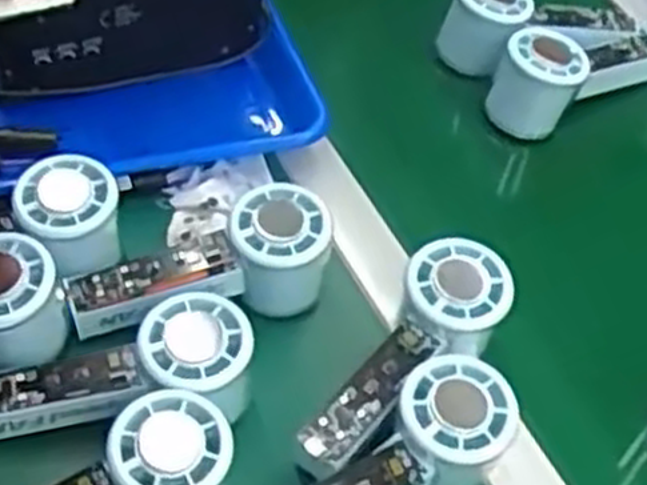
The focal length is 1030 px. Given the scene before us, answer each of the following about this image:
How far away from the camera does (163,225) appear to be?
642mm

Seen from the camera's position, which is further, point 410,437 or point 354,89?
point 354,89

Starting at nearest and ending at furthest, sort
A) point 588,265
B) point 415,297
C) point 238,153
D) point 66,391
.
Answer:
1. point 66,391
2. point 415,297
3. point 238,153
4. point 588,265

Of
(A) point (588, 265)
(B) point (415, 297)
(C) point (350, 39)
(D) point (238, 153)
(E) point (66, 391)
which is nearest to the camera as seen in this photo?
(E) point (66, 391)

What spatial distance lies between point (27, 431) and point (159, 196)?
0.183 meters

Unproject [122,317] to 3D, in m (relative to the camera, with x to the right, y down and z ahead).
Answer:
(-0.112, 0.042, 0.564)

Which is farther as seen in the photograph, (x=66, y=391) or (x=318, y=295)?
(x=318, y=295)

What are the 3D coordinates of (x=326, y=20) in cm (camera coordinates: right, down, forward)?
(0.2, -27.2, 125.8)

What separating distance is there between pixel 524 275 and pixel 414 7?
46.5 cm

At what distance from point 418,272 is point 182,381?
150 mm

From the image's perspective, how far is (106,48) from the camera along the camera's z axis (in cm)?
66.4

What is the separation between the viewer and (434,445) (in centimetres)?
51.0

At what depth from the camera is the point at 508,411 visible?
52.1cm

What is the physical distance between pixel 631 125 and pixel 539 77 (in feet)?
0.505

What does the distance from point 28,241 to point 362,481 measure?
21.2 centimetres

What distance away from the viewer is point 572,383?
918 mm

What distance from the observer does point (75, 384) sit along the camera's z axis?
51.2cm

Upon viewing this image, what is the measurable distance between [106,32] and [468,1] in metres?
0.267

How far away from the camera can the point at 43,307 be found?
1.717 ft

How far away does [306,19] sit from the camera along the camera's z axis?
125.5 cm

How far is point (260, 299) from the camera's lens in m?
0.596

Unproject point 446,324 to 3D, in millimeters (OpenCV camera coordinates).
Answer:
(65, 44, 559)
